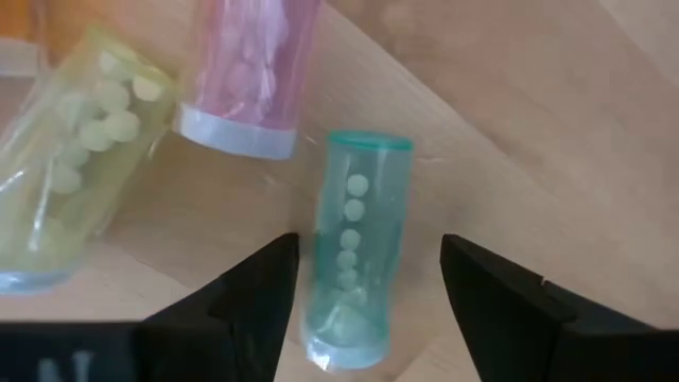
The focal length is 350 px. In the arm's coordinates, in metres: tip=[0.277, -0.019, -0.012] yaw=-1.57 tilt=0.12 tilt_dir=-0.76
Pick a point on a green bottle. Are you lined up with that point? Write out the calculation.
Green bottle: at (358, 246)
Spot straight below the gripper: (373, 250)
Gap right in the image: about -0.005 m
Gap up in the image: about 0.003 m
Image right, in the arm's axes = (cos(yaw), sin(yaw)) = (cos(-1.57), sin(-1.57)) = (0.001, -1.000)
Image up, in the arm's axes = (-sin(yaw), cos(yaw)) = (1.000, 0.001)
Move = gap right * image right + gap up * image up = -0.005 * (0.001, -1.000) + 0.003 * (1.000, 0.001) = (0.003, 0.005) m
New position = tip + move = (0.277, -0.019) + (0.003, 0.005) = (0.280, -0.014) m
Distance to move = sqrt(0.003^2 + 0.005^2) = 0.006 m
Lined up (within 0.02 m)? 0.006 < 0.02, so yes
